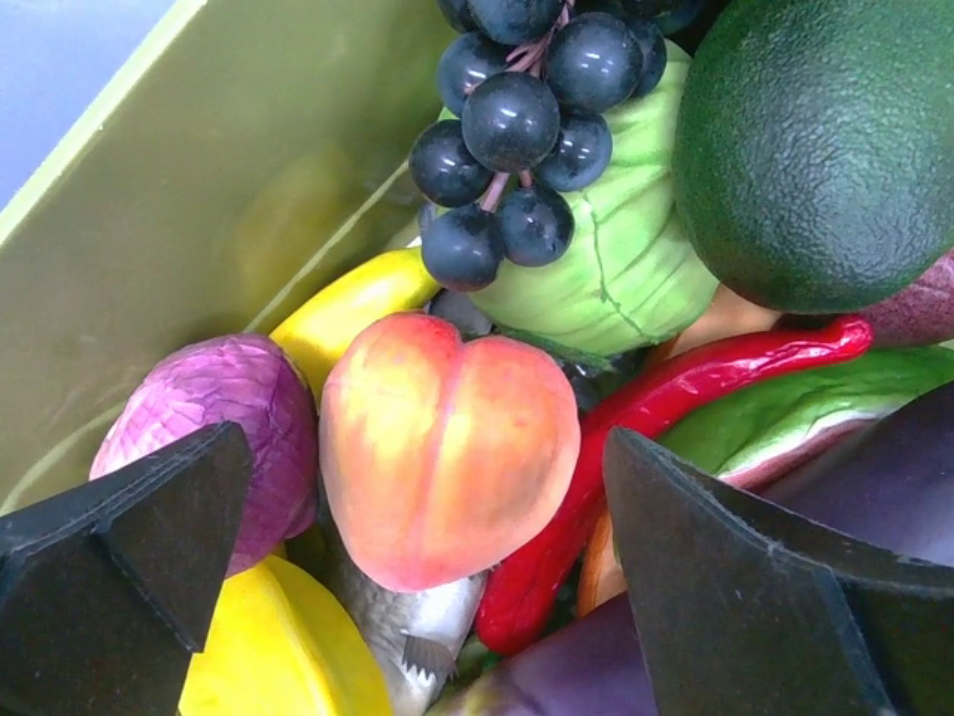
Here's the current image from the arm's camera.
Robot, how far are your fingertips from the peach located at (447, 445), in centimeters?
0.8 cm.
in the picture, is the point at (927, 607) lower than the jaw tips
Yes.
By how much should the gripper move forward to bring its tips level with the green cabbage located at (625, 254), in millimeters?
40 mm.
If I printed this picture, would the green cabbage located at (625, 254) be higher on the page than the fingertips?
Yes.
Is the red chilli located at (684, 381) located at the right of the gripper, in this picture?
yes
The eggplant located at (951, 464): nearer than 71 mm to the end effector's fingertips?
no
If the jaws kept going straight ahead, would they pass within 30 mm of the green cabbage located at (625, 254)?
no
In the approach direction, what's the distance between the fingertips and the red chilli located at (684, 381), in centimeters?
About 3.1 cm along the axis.
